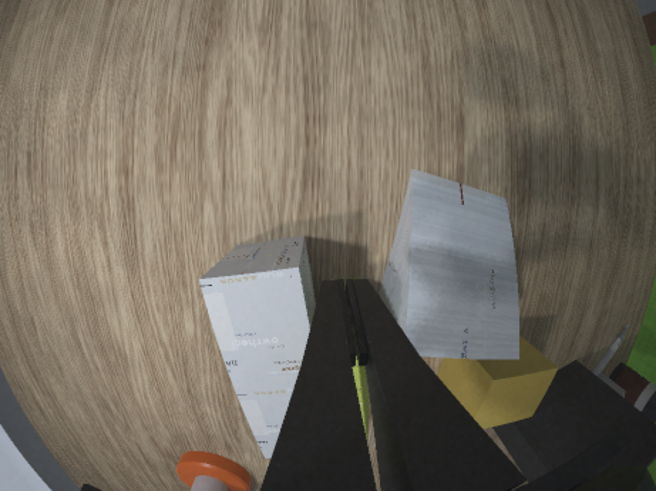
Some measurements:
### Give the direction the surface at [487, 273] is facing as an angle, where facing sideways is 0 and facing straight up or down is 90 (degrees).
54 degrees

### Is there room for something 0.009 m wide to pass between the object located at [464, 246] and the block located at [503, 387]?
yep

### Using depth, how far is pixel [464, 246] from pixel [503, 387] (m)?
0.104 m

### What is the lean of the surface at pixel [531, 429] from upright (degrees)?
0 degrees

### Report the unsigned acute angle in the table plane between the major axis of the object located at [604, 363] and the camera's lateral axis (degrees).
48 degrees

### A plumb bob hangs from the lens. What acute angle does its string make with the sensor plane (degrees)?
77 degrees

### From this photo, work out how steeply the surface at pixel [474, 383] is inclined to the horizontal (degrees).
90 degrees

